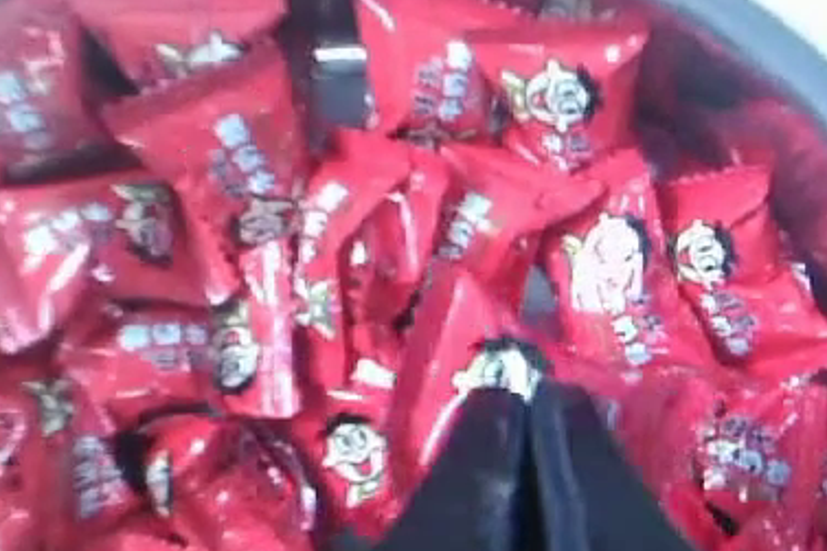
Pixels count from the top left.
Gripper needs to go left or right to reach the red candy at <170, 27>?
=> left
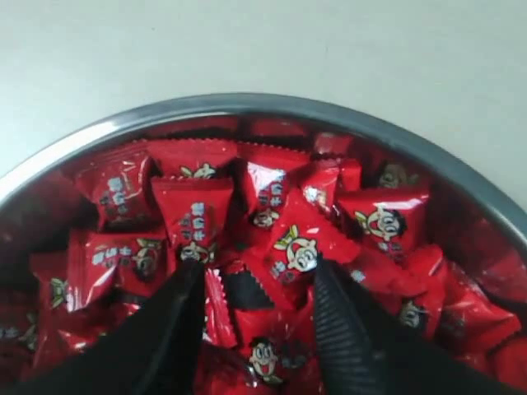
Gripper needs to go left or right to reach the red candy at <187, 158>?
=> left
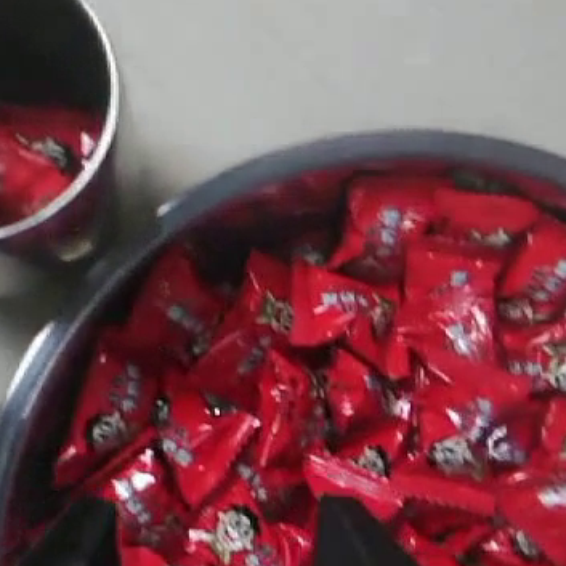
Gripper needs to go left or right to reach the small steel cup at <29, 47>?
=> left
